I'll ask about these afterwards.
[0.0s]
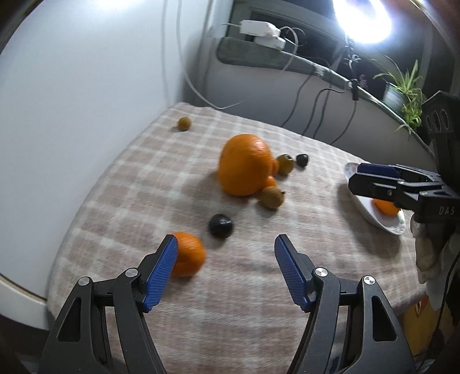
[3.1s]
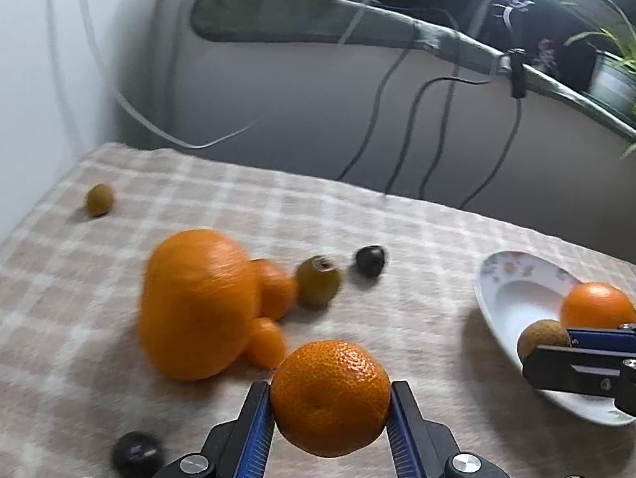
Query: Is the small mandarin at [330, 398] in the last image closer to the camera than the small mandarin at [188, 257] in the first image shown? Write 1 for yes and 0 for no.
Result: 1
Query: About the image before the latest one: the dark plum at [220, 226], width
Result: roughly 24 millimeters
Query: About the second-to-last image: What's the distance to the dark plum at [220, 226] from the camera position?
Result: roughly 162 millimeters
